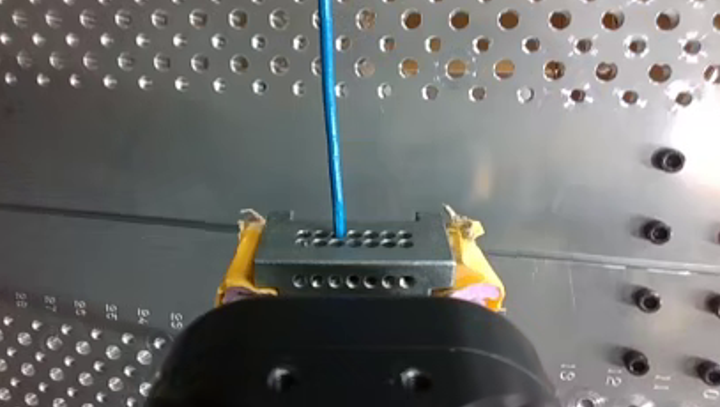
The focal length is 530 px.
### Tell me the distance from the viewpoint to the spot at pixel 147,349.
approximately 29.5 centimeters

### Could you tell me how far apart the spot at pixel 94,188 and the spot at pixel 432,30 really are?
approximately 19.3 centimeters

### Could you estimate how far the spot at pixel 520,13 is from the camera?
approximately 22.4 centimeters

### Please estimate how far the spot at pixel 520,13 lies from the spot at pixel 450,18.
approximately 2.9 centimeters

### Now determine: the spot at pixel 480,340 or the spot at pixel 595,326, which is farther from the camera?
the spot at pixel 595,326

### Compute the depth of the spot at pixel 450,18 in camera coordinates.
approximately 23.0 centimeters

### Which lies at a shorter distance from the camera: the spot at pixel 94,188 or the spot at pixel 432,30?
the spot at pixel 432,30

